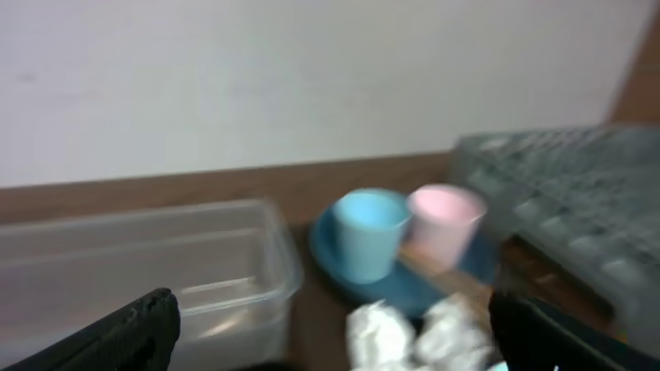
the tub at 145,269 z-depth:
0.33 m
closest between the napkins at 380,338 and the point at 34,150:
the napkins at 380,338
viewer distance to the point at 293,207:
0.52 m
